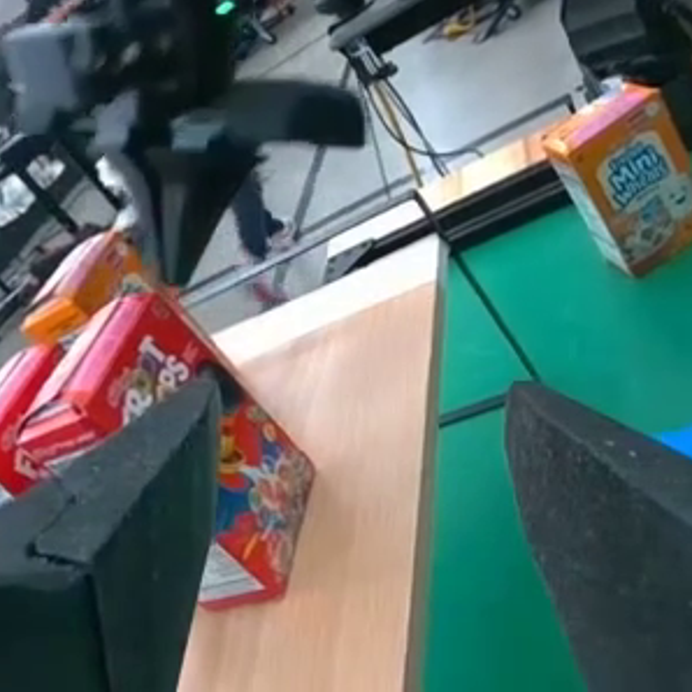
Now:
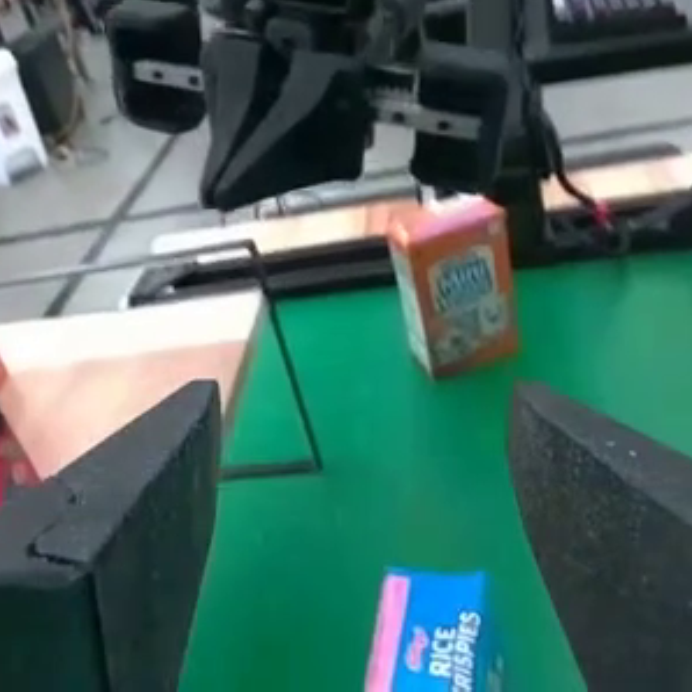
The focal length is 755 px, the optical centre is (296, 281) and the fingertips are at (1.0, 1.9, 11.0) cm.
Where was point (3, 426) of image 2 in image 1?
[246, 395]
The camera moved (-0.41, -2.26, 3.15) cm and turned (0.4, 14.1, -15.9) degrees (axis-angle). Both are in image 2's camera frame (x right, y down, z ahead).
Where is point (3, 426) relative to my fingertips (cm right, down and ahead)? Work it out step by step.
In image 1: (246, 395)
Lens distortion: small
With the camera's turn undone = (246, 395) rotated by (-0.4, -14.1, 15.9) degrees = (22, 361)
Disparity in y = 361 − 426 = -65 px
Pixels from centre = 361 − 281 = 80 px
Depth = (focal length × move down − pixels from centre × move ahead) ÷ disparity = (755 × (-2.26) − 80 × 3.15) ÷ (-65) = (-1706.3 − 252) ÷ (-65) = -1958.3 ÷ (-65) = 30.1 cm
Right of the camera = (x − centre x) × depth ÷ focal length = (3 − 296) × 30.1 ÷ 755 = -11.7 cm
Down from the camera = (y − centre y) × depth ÷ focal length = (426 − 281) × 30.1 ÷ 755 = 5.8 cm
Offset = (right, down, depth) − fingertips = (-11.7, 5.8, 30.1) − (1.0, 1.9, 11.0) = (-12.7, 3.9, 19.1) cm
Would the fingertips close on that exact spot? no
